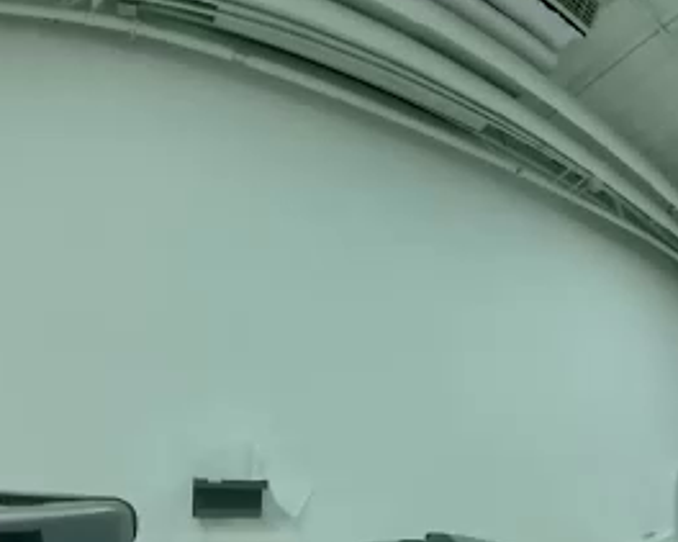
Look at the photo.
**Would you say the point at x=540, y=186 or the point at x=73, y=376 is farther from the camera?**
the point at x=540, y=186

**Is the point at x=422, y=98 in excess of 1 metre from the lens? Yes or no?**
yes

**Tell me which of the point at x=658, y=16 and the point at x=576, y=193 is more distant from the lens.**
the point at x=576, y=193

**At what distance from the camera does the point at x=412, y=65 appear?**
approximately 1.45 metres

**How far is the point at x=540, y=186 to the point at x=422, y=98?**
approximately 0.92 metres

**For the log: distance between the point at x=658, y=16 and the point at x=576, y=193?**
approximately 1.03 metres

